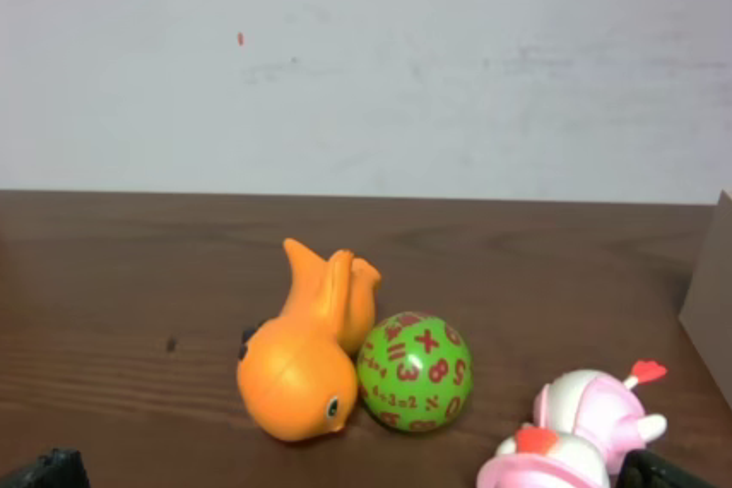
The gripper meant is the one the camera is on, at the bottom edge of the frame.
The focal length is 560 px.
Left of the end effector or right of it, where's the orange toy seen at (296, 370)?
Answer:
Left
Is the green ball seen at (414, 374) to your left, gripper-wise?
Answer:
No
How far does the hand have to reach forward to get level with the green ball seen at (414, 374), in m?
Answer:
~0.17 m
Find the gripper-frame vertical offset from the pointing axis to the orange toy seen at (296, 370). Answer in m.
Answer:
Down 0.10 m
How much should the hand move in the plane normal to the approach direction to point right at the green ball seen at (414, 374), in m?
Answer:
Right 0.04 m and down 0.10 m
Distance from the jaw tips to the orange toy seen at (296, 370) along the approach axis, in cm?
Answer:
~17 cm
